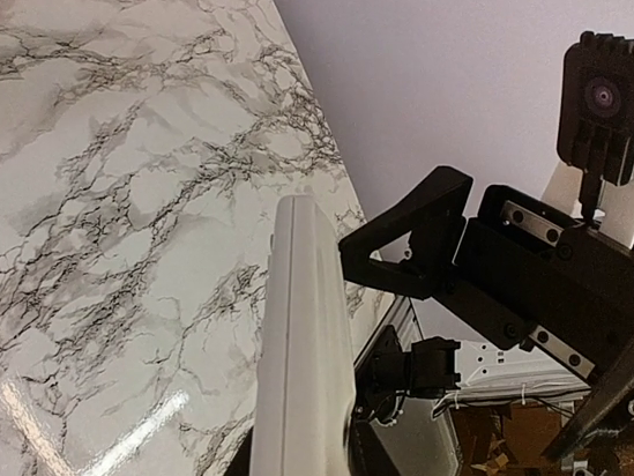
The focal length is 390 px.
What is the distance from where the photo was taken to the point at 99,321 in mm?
284

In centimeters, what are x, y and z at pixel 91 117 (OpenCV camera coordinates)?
(-20.9, -11.2, 31.0)

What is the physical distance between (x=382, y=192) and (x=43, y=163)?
0.57 metres

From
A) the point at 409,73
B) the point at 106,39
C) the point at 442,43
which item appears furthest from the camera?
the point at 409,73

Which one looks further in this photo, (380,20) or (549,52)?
(380,20)

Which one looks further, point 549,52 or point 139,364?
point 549,52

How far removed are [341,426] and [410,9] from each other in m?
0.67

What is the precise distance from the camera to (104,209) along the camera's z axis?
12.15 inches

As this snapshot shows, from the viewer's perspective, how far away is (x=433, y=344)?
534 millimetres

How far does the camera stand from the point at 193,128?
1.357ft

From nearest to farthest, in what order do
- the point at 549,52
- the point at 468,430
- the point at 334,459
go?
1. the point at 334,459
2. the point at 549,52
3. the point at 468,430

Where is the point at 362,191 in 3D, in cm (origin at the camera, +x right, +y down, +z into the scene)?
(8.6, -8.9, 73.6)

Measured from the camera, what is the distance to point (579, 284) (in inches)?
5.57

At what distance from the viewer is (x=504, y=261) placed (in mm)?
171

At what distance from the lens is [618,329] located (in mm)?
129

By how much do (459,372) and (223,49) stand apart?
550 millimetres

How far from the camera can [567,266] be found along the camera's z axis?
0.14m

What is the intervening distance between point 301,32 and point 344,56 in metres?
0.10

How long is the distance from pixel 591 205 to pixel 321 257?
123 millimetres

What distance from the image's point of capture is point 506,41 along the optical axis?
520 mm

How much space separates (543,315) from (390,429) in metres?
0.55

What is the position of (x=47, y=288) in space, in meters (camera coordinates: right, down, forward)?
(-0.210, 0.040, 0.253)
